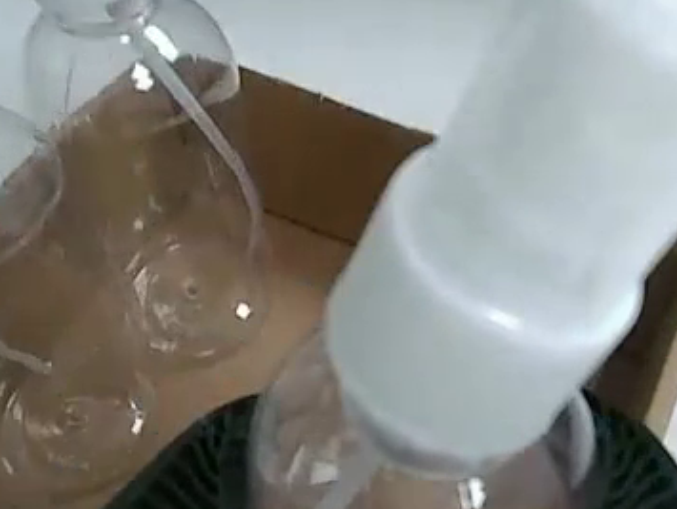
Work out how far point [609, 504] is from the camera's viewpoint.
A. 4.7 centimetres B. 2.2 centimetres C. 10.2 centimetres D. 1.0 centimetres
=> C
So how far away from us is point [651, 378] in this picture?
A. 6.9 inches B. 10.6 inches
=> A
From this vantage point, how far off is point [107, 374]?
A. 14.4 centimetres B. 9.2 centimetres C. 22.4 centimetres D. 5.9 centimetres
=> C
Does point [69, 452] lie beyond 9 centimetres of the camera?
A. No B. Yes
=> B
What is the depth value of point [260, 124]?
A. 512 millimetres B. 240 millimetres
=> B
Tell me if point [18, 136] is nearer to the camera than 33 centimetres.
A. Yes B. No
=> A
